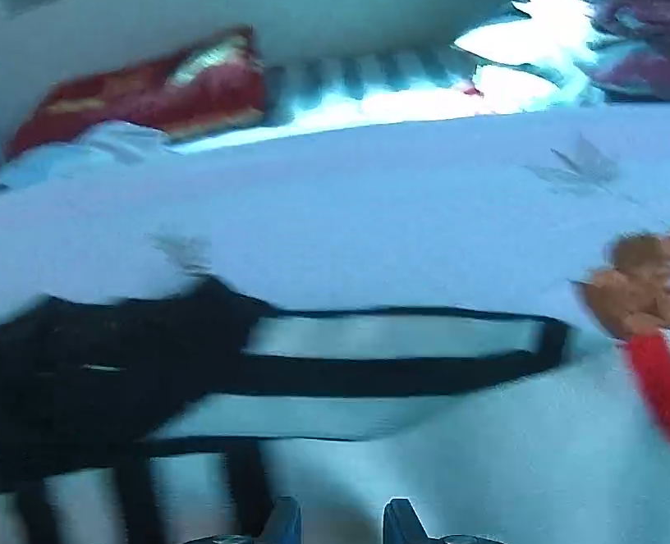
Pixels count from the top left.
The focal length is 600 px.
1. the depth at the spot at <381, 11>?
161.4 cm.
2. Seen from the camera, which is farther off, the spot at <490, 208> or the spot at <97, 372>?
The spot at <490, 208>.
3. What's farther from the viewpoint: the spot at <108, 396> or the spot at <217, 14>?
The spot at <217, 14>.
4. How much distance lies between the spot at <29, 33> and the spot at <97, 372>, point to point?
175.8 cm.
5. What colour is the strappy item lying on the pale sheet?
The strappy item is black.
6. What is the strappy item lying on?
A pale sheet with leaf patterns
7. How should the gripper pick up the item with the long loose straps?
Grip it gently by its thicker fabric part and lift slowly so the straps don't snag or stretch.
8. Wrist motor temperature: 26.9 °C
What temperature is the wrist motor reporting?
The wrist motor is reporting 26.9 °C.
